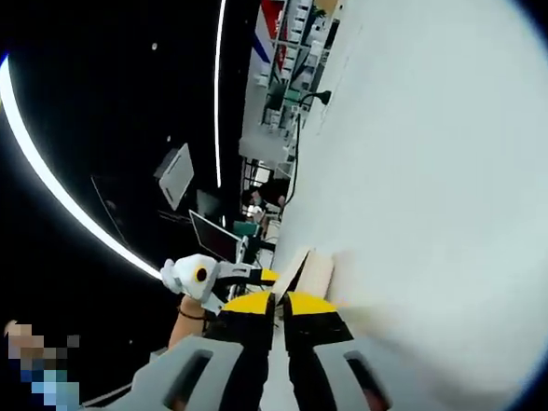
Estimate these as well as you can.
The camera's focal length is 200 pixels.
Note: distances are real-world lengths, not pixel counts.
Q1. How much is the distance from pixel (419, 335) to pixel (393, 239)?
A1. Just about 5.1 centimetres.

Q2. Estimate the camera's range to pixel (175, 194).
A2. Around 318.4 centimetres.

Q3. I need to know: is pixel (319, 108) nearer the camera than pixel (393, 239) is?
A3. No

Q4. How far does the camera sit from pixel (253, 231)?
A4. Depth: 196.5 centimetres.

